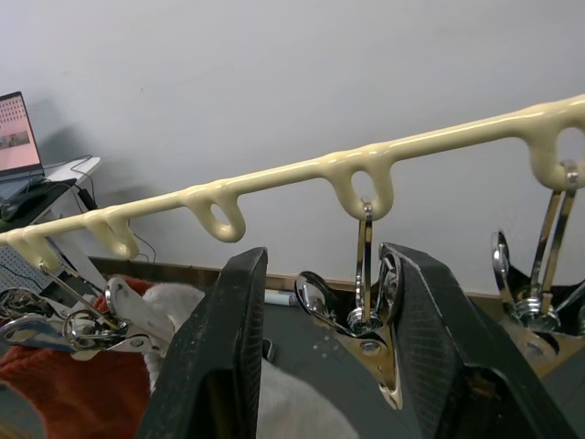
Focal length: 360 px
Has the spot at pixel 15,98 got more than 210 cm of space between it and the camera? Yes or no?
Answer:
no
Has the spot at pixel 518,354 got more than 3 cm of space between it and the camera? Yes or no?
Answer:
yes
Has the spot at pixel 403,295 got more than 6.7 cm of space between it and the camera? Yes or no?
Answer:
yes
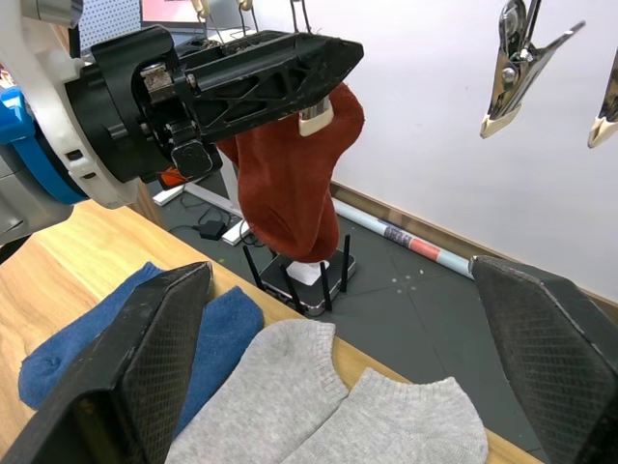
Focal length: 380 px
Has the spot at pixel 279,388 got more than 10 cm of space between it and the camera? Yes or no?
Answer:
yes
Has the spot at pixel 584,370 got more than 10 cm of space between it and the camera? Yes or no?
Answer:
no
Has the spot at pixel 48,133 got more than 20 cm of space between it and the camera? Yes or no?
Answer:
no
